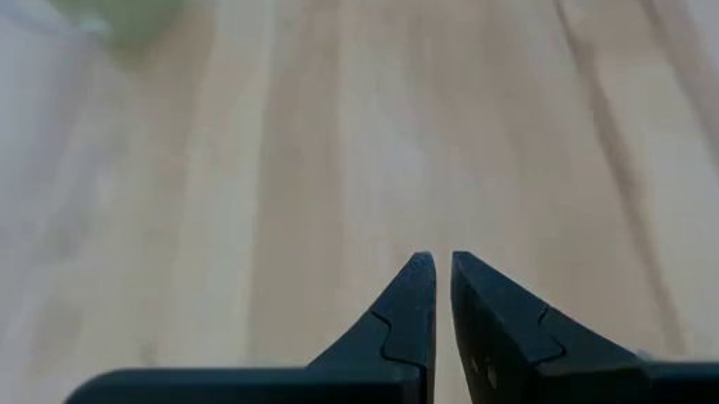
Query: How far away from the viewer does the point at 91,152 sit? No need to be exact. Tell me briefly.
Result: Roughly 30cm.
Query: Where along the depth axis is the point at 137,63, counting from the camera? No need to be exact. Tell me briefly.
Result: Its depth is about 33cm.
Query: What distance is the point at 160,87 from the camera at? No need to be exact. Tell me briefly.
Result: Close to 32cm.
Query: Please tell me whether the point at 198,354 or the point at 64,124 is farther from the camera. Tell me briefly.
Result: the point at 64,124
Query: Is the gap between the camera and the point at 545,354 smaller than 2cm? Yes or no?
Result: No.
